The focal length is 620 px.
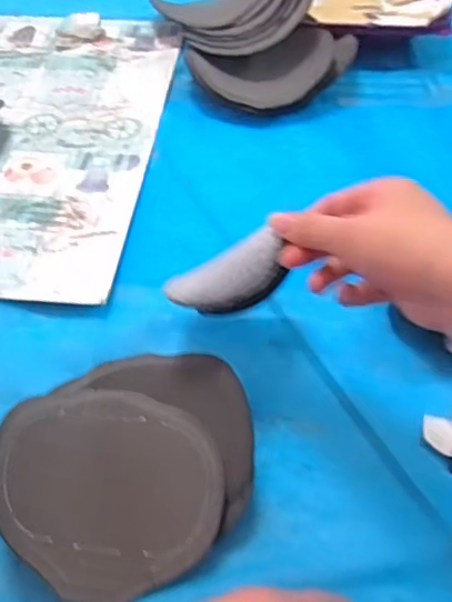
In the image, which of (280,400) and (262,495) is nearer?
(262,495)

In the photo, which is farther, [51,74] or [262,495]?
[51,74]

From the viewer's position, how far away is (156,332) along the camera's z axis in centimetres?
46.6

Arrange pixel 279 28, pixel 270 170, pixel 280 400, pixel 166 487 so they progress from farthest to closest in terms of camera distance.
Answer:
pixel 279 28, pixel 270 170, pixel 280 400, pixel 166 487

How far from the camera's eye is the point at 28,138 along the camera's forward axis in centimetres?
62.6

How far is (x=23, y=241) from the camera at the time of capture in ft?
1.712

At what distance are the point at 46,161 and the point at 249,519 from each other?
39.6cm

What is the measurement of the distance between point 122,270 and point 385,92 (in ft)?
1.267

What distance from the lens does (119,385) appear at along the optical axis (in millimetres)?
425

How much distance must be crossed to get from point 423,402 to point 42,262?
0.305m

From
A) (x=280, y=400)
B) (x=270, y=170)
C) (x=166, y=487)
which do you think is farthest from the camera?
(x=270, y=170)

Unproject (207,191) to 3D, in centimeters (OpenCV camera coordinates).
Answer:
(-2.2, -9.5, 58.8)

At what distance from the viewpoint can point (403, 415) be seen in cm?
44.2

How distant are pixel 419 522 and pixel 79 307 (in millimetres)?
275

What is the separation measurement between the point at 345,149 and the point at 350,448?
1.081 ft

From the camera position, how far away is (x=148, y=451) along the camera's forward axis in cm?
38.5

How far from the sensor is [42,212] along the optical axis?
1.802ft

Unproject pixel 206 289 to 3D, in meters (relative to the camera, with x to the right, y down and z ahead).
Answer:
(-0.015, -0.005, 0.405)

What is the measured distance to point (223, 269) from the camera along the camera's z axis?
16.14 inches

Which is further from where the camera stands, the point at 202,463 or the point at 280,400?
the point at 280,400

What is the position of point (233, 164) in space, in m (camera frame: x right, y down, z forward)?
(0.001, -0.122, 0.616)

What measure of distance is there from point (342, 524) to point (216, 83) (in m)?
0.468

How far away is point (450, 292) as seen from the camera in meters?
0.326
